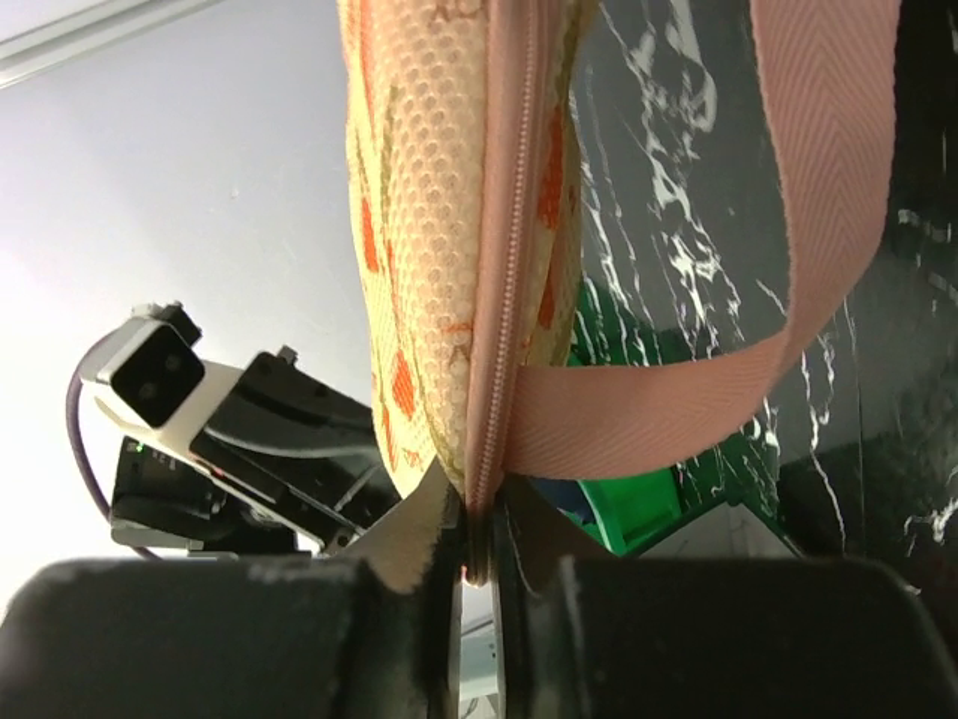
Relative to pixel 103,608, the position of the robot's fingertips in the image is higher.
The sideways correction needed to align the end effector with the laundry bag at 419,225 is 1.0 centimetres left.
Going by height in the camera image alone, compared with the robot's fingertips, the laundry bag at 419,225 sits higher.
